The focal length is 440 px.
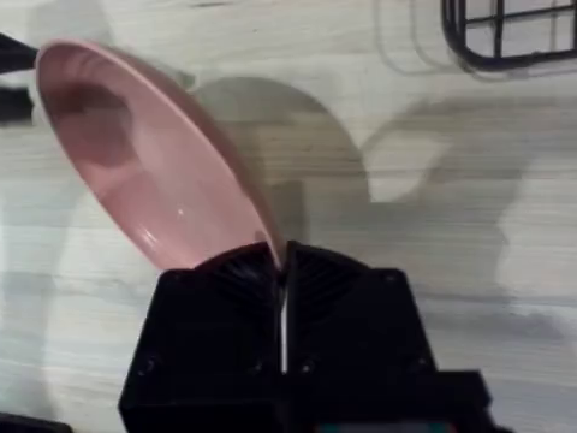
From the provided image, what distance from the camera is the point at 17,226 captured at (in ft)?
1.380

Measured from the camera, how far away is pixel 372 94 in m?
0.324

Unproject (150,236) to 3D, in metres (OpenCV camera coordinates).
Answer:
(-0.074, 0.011, 0.234)

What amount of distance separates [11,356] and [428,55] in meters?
0.480

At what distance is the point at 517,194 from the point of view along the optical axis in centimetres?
31.0

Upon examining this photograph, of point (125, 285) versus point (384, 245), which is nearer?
point (384, 245)

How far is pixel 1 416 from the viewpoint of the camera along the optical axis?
0.444 m

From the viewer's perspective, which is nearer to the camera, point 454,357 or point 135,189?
point 135,189

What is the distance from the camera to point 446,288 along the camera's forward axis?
0.330 meters

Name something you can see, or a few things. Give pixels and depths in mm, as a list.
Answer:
- plate (146, 175): 224 mm

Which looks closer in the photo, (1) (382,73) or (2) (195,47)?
(1) (382,73)

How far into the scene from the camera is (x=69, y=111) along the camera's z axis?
0.209 metres

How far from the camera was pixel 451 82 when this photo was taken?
31.0cm

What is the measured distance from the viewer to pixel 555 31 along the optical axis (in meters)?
0.290

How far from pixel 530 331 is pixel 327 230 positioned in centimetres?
16.1

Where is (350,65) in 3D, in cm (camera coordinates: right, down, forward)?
(4.6, -11.2, 32.5)

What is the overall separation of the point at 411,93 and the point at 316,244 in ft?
0.438

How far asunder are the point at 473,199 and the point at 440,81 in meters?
0.087
